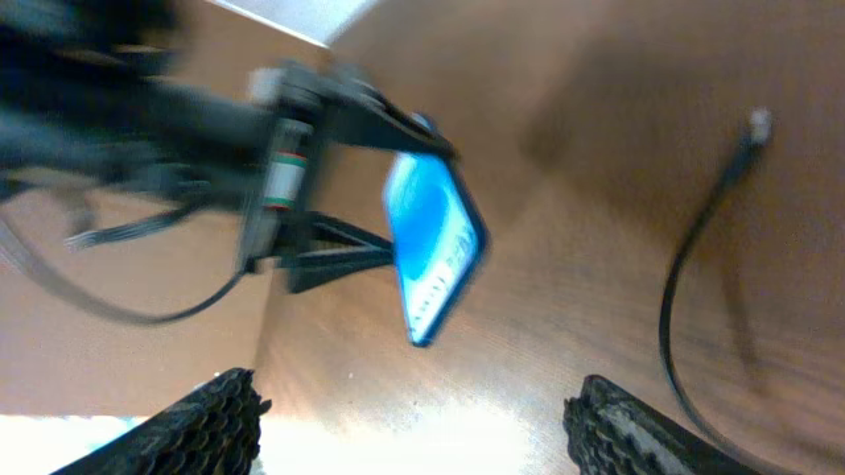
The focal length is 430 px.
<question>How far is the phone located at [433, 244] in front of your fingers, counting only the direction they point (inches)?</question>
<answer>About 5.1 in</answer>
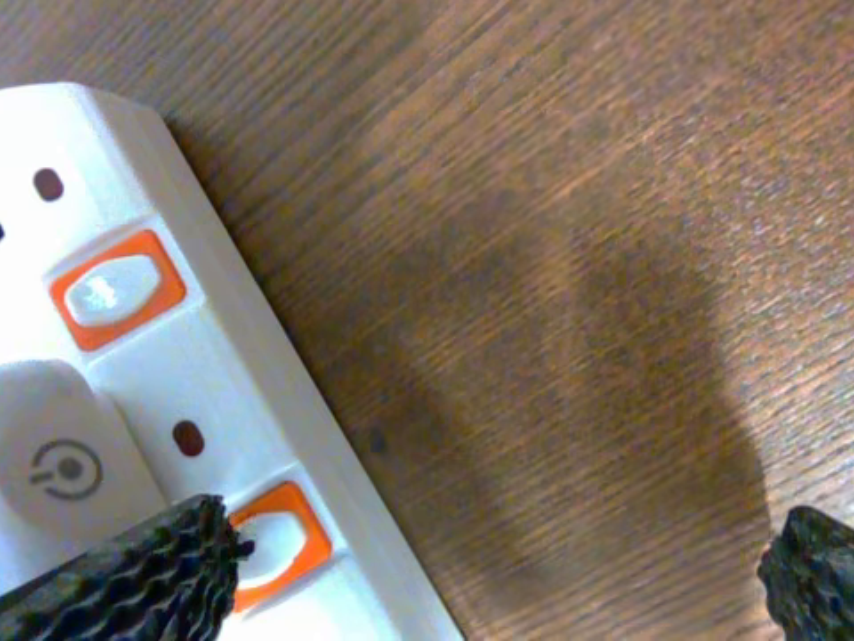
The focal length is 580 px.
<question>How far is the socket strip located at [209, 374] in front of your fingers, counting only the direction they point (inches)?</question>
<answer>About 0.7 in</answer>
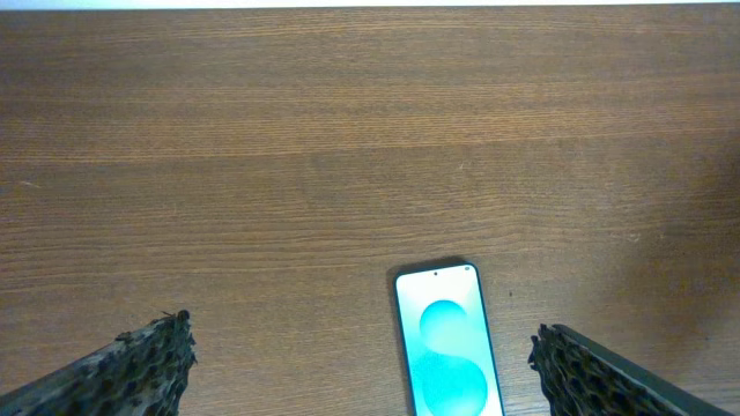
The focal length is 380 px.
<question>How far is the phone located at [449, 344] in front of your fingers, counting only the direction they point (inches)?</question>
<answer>About 6.5 in</answer>
